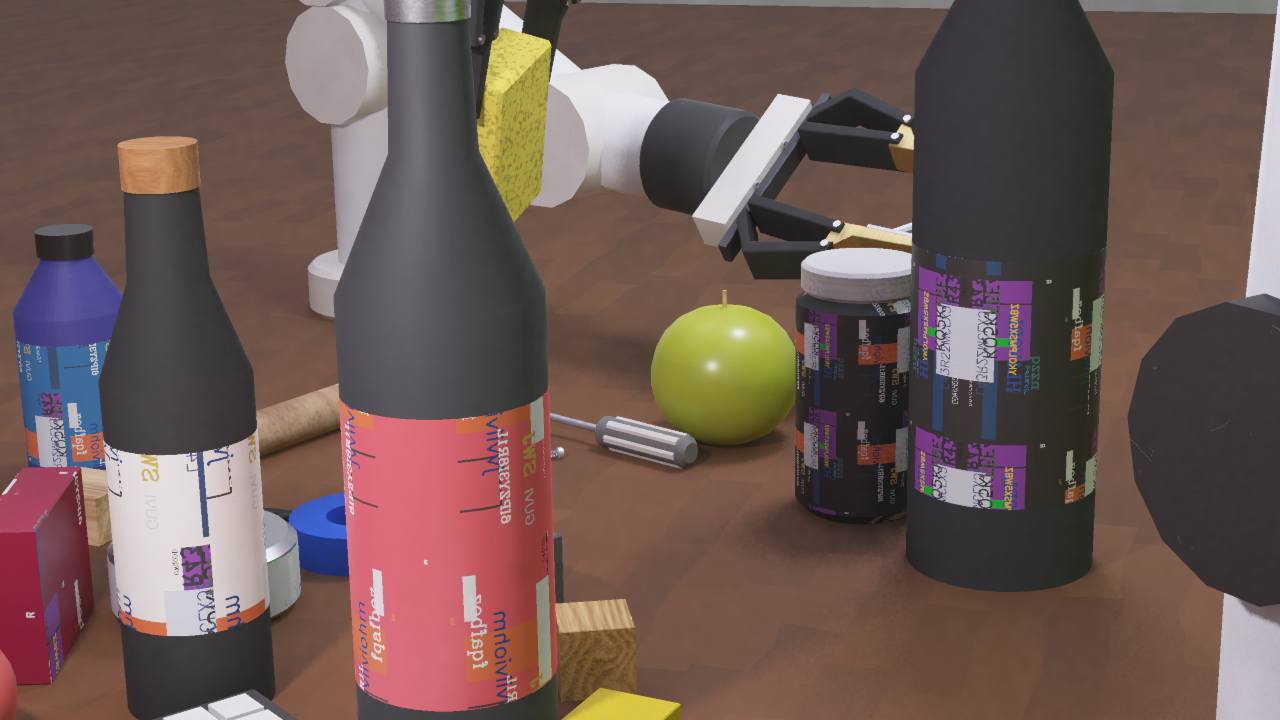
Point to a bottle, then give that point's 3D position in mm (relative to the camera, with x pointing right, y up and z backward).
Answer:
(181,455), at (-176, -37, -801)

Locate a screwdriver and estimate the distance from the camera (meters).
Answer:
(639, 439), 1.140 meters

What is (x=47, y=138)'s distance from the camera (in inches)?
87.16

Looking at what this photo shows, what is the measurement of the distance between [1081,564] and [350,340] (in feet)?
1.32

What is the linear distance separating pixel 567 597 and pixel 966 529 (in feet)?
0.61

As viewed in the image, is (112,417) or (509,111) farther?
(509,111)

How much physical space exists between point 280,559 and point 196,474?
0.13 m

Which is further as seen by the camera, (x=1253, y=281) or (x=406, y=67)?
(x=406, y=67)

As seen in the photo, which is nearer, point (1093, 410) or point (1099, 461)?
point (1093, 410)

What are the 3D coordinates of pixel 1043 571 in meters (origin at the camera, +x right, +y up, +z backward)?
(0.185, -0.097, -0.954)

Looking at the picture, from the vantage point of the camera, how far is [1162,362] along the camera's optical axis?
624 millimetres

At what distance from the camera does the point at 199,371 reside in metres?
0.80

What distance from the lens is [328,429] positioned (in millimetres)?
1192

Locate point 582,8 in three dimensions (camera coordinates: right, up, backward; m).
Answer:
(-0.092, 0.565, -3.346)

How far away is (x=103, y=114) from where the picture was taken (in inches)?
93.18

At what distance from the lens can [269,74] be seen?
2.66 metres

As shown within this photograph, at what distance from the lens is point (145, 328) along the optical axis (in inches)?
31.36

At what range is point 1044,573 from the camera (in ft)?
3.13

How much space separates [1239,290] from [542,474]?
0.88 m
